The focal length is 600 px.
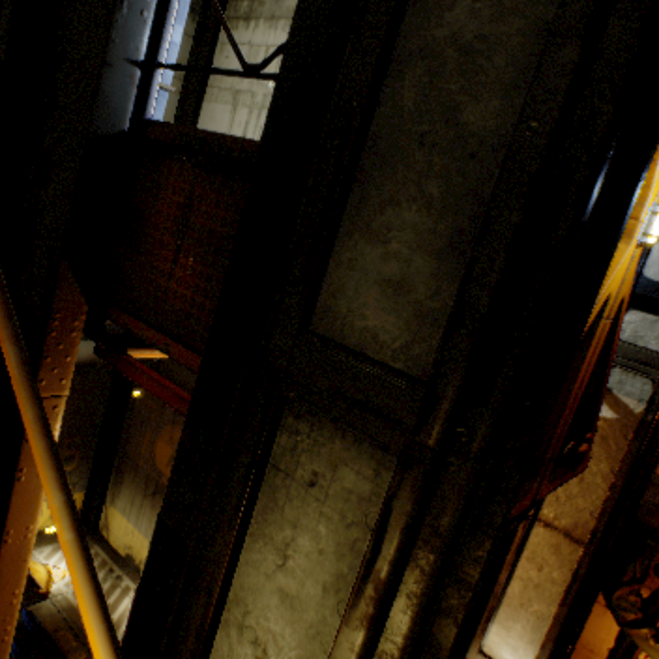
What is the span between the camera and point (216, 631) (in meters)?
2.00

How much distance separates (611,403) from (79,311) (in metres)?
4.14

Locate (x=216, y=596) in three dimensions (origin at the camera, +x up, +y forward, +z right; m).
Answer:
(-0.86, 1.93, -0.38)

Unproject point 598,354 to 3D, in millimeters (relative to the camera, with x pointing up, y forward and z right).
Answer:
(-143, 3893, 1565)

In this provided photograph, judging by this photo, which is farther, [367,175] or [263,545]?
[263,545]

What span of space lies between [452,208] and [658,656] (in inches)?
293

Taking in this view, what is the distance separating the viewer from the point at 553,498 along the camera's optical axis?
540 centimetres

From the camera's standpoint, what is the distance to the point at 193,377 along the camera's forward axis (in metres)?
10.5

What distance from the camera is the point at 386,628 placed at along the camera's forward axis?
1.67 metres

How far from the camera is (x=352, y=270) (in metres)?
1.73

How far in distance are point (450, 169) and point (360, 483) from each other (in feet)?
2.87

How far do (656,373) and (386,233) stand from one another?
4.03 m

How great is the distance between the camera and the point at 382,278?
5.49ft

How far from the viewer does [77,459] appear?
12.6m

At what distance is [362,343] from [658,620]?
7222mm

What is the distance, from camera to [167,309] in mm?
3135

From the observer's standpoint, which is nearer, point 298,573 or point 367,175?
point 367,175

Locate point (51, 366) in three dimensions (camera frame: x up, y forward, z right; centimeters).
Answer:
(-21, 332, -165)

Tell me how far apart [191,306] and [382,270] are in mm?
1606

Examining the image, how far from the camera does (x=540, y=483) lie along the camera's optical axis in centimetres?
364

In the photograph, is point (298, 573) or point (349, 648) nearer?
point (349, 648)
